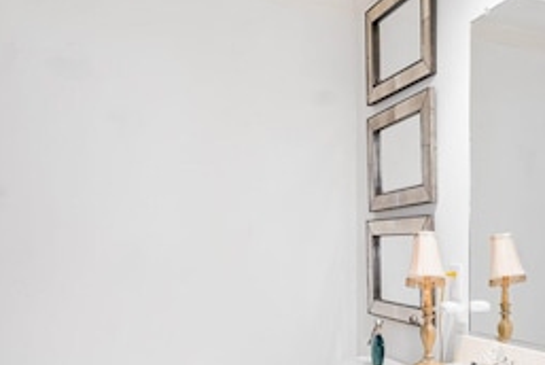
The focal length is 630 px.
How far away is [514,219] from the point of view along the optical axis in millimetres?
1853

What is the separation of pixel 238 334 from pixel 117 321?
496 millimetres

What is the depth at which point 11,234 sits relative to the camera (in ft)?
8.79

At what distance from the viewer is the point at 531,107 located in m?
1.83

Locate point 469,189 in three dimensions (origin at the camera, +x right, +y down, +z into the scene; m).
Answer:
(0.67, 0.02, 2.07)

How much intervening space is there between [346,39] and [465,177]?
1234 millimetres

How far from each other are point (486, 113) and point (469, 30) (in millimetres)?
311

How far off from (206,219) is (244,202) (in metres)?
0.18

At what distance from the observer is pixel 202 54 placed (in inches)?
116

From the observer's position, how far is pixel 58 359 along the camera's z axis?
2.67 metres

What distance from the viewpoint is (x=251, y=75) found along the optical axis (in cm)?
299

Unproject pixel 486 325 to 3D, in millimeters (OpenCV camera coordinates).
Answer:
(710, 473, 1974)

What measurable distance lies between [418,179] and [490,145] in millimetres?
453

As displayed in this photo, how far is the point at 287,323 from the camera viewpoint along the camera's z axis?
290cm

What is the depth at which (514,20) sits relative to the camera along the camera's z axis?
1.92m

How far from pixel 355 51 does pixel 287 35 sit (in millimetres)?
331

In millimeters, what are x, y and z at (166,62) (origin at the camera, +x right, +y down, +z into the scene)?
(-417, -492, 2906)

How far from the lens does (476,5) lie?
2.13m
